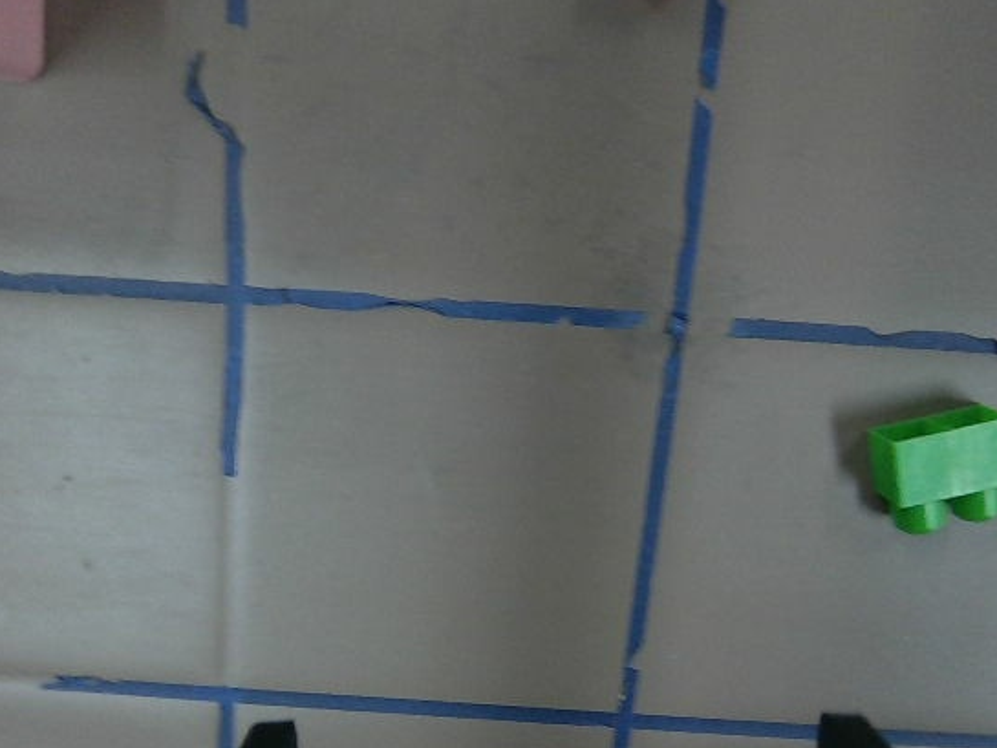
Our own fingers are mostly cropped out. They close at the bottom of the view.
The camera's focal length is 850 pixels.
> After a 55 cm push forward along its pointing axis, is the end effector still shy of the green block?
nope
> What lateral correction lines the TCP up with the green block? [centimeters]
22.9 cm right
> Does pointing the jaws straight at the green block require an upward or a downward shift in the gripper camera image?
up
